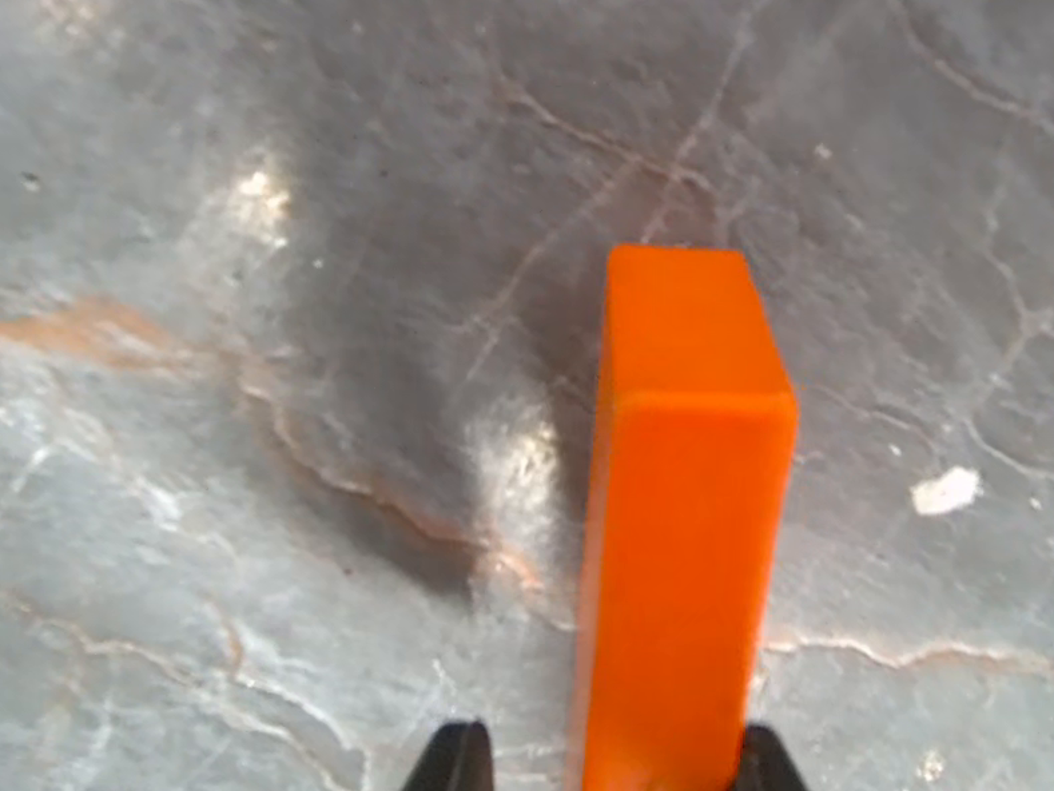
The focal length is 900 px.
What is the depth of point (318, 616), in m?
0.107
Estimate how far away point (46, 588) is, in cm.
10.2
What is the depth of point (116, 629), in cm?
10.5
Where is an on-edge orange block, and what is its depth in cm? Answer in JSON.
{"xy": [689, 464], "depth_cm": 6.8}
